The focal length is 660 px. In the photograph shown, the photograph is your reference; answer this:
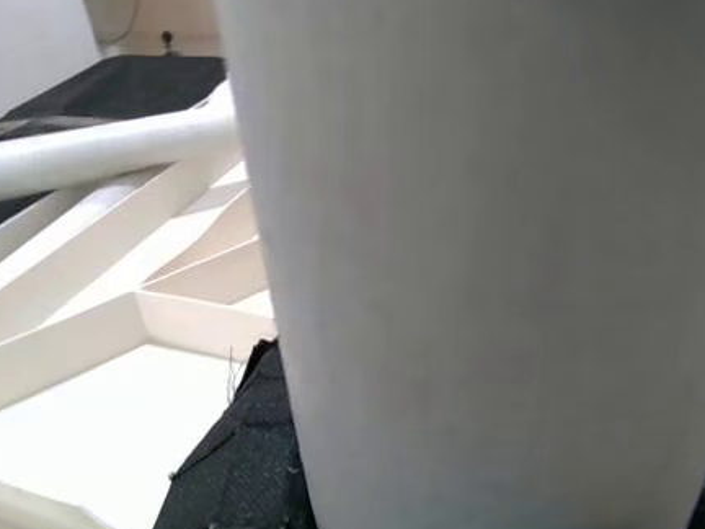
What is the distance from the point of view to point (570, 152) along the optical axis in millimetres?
41

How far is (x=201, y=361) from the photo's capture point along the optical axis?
1.091 feet

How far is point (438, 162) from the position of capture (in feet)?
0.141

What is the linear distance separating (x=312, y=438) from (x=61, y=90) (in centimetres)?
82.5

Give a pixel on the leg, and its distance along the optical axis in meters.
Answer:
(537, 201), 0.043 meters

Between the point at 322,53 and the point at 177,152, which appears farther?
the point at 177,152

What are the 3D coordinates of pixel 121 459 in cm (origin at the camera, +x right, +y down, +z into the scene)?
(-9.4, 8.0, 28.1)

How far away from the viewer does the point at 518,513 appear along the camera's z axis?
0.050 metres

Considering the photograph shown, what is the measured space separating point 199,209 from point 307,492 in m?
0.425

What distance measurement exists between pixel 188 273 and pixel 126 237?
0.082 m

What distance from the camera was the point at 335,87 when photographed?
44mm

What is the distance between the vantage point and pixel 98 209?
435mm

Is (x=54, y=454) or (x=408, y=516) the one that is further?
(x=54, y=454)

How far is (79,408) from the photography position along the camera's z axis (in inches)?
12.29

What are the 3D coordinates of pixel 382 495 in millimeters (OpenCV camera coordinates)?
(2, 18, 53)

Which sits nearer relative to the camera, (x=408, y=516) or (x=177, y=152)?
(x=408, y=516)

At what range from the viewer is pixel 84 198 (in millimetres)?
465

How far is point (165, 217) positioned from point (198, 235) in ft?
0.132
